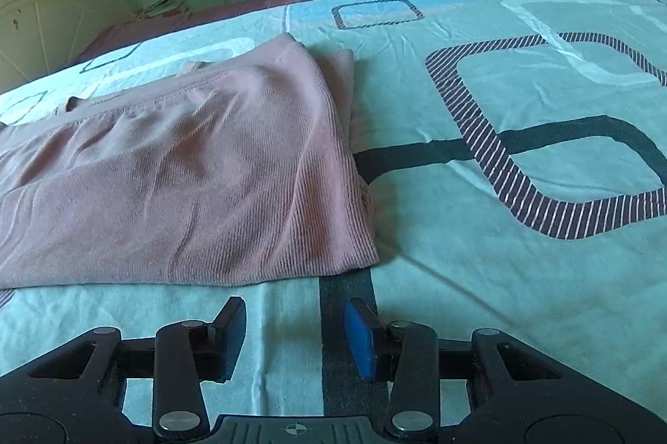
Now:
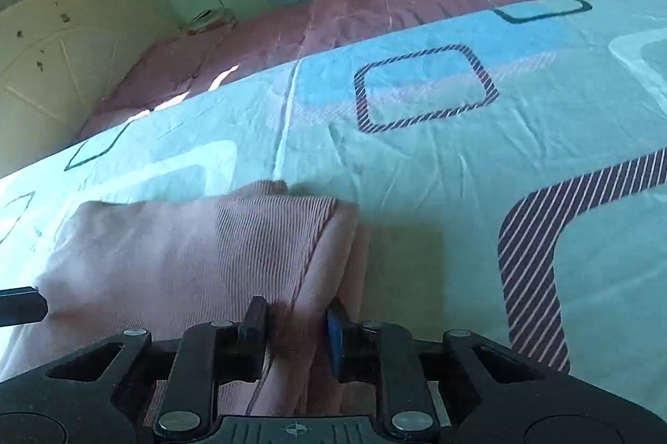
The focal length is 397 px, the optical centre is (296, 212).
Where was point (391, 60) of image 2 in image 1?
[356, 3]
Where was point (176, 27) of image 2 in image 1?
[133, 12]
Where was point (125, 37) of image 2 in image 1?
[90, 12]
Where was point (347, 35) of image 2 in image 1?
hidden
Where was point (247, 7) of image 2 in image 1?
[202, 0]
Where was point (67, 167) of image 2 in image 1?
[83, 70]
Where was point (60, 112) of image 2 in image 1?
[27, 70]
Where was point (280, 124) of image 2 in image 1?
[283, 28]
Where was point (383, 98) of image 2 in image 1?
[352, 18]
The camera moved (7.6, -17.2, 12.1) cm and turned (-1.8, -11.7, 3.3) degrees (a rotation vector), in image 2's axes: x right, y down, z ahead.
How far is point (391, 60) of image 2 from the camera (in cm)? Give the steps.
Same point in image 1: (356, 3)
Lens distortion: too large to triangulate
Depth by eye ≈ 33.2 cm
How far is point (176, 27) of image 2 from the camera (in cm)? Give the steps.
Same point in image 1: (133, 12)
Lens distortion: too large to triangulate
Depth by eye ≈ 219.1 cm
